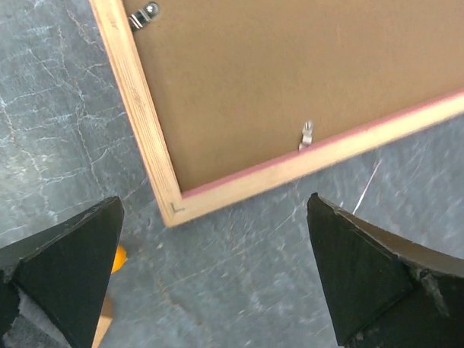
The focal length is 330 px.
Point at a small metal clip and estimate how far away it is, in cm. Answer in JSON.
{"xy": [144, 16], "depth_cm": 17.9}
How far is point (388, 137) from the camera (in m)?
0.246
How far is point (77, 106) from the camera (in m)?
0.189
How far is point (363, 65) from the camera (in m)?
0.236
